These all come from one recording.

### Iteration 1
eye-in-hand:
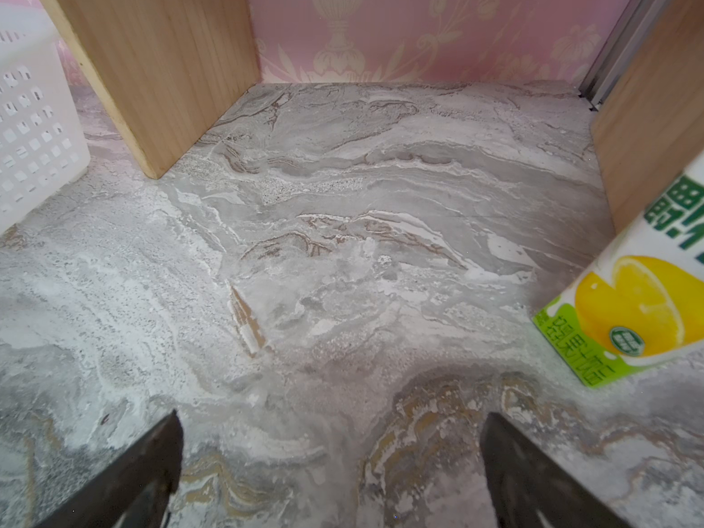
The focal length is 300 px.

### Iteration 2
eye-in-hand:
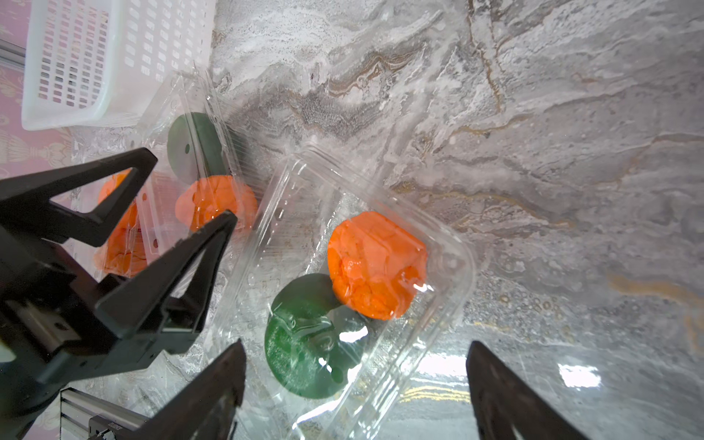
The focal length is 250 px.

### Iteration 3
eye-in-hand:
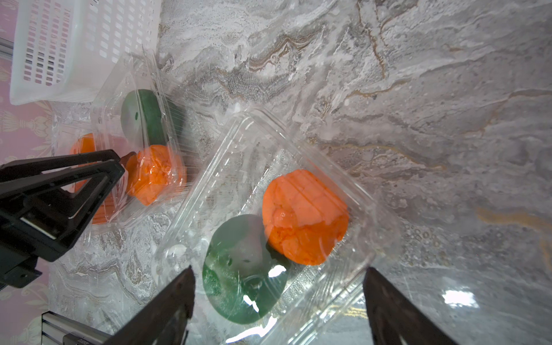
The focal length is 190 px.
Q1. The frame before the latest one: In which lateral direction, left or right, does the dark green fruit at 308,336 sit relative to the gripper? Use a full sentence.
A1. Aligning the TCP with the dark green fruit at 308,336 requires a shift to the left.

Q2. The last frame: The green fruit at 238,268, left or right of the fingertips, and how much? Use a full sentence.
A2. In the left-right direction, the green fruit at 238,268 is displaced from the claw by 0.028 m to the left.

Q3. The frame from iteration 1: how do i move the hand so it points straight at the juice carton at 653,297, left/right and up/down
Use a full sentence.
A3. In the wrist camera view, aligning the jaws with the juice carton at 653,297 takes a move of 0.129 m to the right and 0.021 m up.

